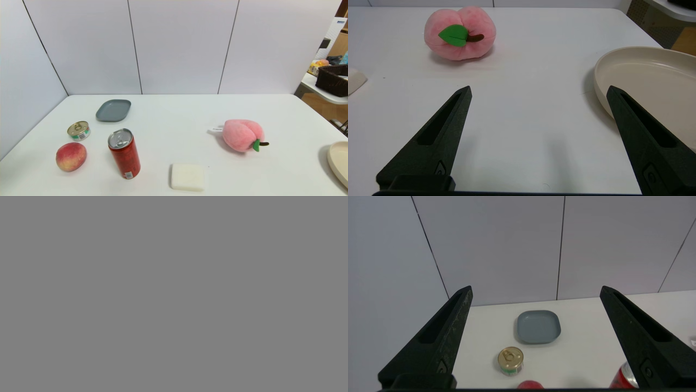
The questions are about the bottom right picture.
The photo places the dish seen at (538, 326) at a depth of 564 millimetres.
The breadth of the dish seen at (538, 326) is about 137 millimetres.
